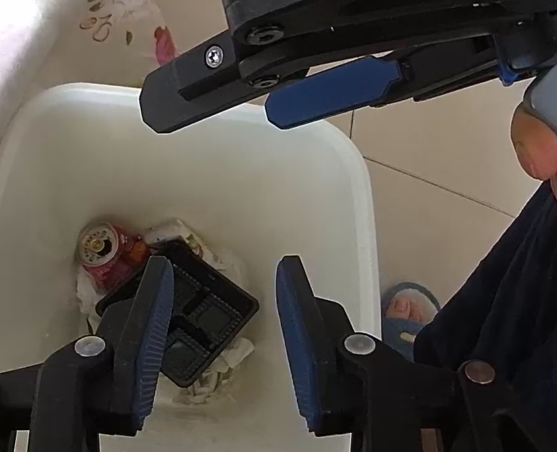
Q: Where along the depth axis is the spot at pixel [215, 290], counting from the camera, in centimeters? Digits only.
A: 37.1
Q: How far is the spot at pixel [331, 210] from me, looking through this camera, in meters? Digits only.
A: 0.270
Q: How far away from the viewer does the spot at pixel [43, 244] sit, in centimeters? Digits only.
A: 25.2
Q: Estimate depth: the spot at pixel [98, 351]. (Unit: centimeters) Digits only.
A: 7.5
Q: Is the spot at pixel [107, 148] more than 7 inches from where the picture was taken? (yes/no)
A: Yes
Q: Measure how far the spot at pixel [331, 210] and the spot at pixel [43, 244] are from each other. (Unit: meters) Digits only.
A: 0.201
